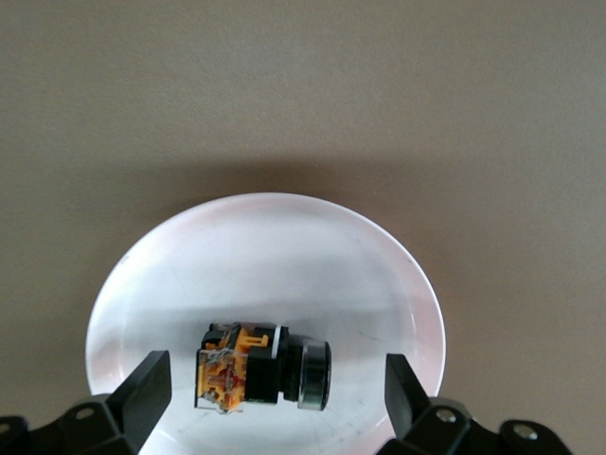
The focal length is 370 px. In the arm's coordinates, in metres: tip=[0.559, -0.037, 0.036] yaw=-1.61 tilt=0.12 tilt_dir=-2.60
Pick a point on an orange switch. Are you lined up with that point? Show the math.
Orange switch: at (263, 366)
Spot straight below the gripper: (280, 331)
Offset right in the image ≈ -0.009 m
Offset up in the image ≈ -0.009 m
Image right, in the arm's axes = (cos(yaw), sin(yaw)) = (cos(-1.61), sin(-1.61)) = (-0.039, -0.999)
Image up, in the arm's axes = (-sin(yaw), cos(yaw)) = (0.999, -0.039)
Move = offset right × image right + offset up × image up = -0.009 × (-0.039, -0.999) + (-0.009) × (0.999, -0.039) = (-0.009, 0.009) m
Target = tip + move = (0.559, -0.037) + (-0.009, 0.009) = (0.550, -0.028) m
Length of the move = √((-0.009)² + 0.009²) = 0.013 m
Lined up (within 0.02 m)? 0.013 < 0.02, so yes
